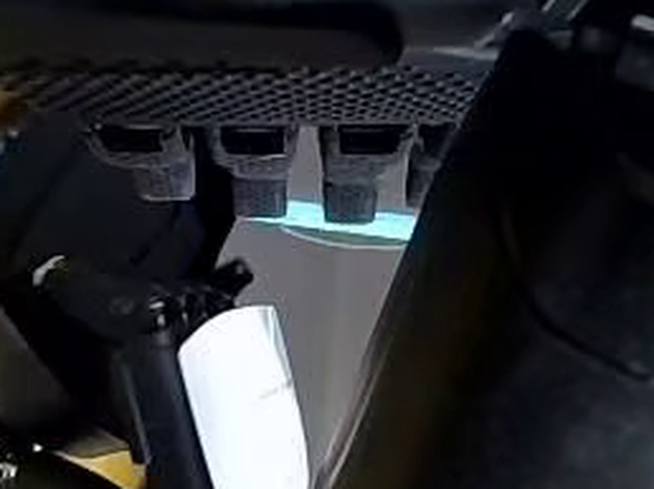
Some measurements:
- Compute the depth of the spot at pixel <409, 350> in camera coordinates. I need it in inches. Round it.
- 3 inches, roughly.
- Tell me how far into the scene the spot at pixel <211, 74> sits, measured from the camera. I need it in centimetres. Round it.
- Roughly 8 centimetres.
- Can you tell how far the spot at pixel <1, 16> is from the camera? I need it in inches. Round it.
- I'd estimate 3 inches.
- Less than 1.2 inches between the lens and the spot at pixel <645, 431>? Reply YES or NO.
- NO.
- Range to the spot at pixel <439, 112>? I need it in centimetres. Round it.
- Roughly 8 centimetres.
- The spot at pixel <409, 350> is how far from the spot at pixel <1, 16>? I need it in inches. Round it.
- 2 inches or so.
